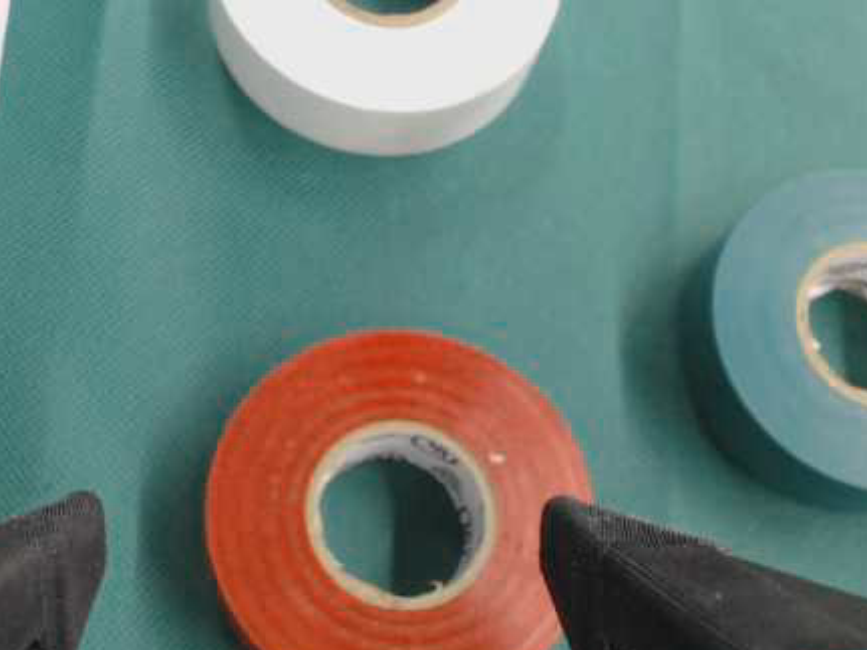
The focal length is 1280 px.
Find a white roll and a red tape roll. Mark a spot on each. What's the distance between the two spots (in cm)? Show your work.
White roll: at (361, 81), depth: about 26.0 cm
Red tape roll: at (427, 401), depth: about 24.4 cm
Gap in the image plane: about 6.7 cm
Depth gap = 26.0 - 24.4 = 1.6 cm
Total distance = sqrt(gap in the image plane^2 + depth gap^2) = sqrt(6.7^2 + 1.6^2) = 6.9 cm
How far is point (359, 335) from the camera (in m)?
0.24
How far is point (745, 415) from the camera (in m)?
0.25
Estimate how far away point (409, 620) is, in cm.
23.2
